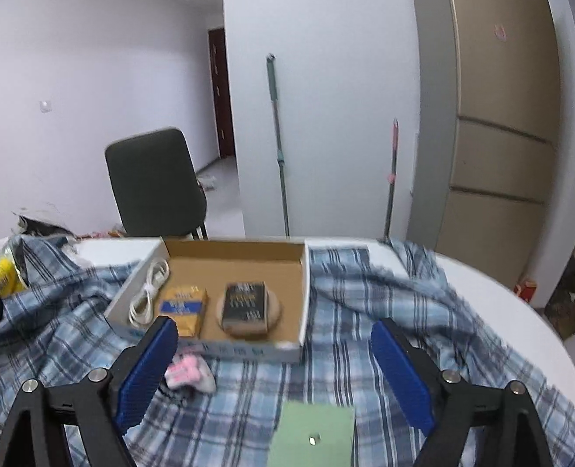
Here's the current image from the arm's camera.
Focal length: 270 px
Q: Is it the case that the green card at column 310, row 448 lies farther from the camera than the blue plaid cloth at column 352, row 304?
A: no
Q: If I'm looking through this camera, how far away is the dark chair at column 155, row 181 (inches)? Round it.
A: approximately 40 in
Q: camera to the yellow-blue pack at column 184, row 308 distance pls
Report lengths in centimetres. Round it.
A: approximately 31 cm
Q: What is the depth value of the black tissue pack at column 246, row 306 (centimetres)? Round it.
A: approximately 29 cm
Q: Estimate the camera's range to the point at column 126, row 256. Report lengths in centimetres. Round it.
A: approximately 46 cm
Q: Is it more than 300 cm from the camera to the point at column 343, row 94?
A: no
